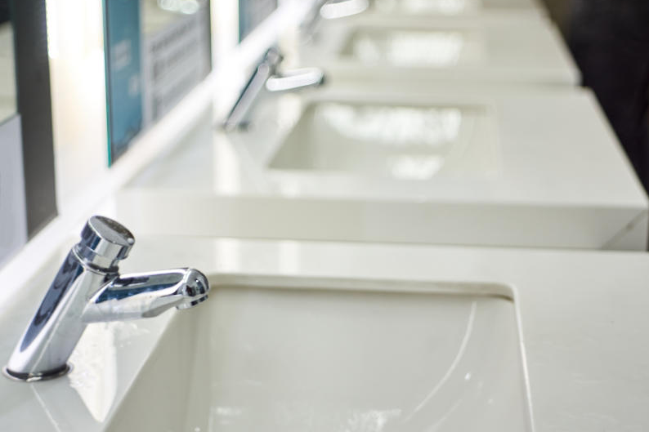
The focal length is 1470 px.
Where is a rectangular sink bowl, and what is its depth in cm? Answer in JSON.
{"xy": [391, 140], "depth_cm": 206.5}
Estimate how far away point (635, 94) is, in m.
2.583
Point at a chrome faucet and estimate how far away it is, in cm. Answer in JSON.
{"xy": [270, 84], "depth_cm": 184.7}
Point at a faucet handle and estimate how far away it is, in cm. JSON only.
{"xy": [104, 242], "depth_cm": 119.6}
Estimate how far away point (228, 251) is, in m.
1.454
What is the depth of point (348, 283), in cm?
140.6
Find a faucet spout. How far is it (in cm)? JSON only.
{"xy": [147, 296], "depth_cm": 120.8}
